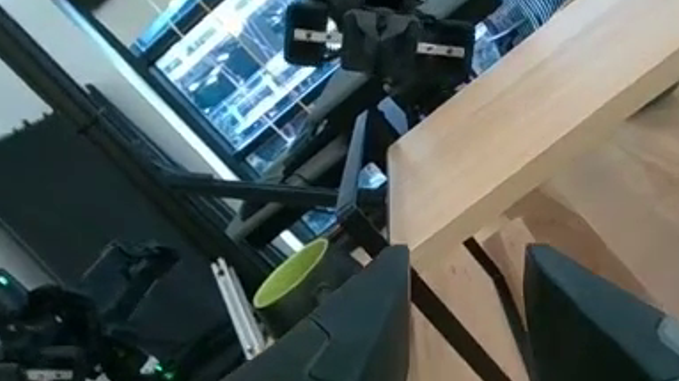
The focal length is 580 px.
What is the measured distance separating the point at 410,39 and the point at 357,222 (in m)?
0.360

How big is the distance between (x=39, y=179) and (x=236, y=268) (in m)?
2.589

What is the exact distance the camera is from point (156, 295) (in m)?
1.057

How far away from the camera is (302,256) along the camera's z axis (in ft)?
1.770

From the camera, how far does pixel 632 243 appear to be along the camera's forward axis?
1.248 ft

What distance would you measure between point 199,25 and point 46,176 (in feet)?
3.990

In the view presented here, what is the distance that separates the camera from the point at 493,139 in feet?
0.968

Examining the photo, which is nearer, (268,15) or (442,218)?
(442,218)

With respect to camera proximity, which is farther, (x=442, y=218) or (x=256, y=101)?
(x=256, y=101)

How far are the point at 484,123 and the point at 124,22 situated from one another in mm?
3671

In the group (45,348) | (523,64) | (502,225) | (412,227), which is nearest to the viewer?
(412,227)

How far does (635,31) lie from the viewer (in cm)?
26.7

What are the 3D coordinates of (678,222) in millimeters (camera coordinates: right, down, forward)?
(228, 22, 360)

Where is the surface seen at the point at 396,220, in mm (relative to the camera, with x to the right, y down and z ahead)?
(31, 16, 303)

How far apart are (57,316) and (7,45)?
0.405m

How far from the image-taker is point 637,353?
0.202ft

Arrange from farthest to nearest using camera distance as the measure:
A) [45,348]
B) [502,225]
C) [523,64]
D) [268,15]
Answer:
[268,15] > [45,348] > [502,225] > [523,64]

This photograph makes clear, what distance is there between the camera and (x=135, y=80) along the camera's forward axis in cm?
366.8

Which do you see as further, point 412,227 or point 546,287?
point 412,227

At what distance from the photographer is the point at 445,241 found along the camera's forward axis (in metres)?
0.255

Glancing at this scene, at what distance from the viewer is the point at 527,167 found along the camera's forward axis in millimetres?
241

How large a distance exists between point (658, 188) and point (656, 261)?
0.080 meters

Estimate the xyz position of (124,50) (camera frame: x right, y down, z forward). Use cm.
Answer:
(-127.8, -85.3, 364.5)
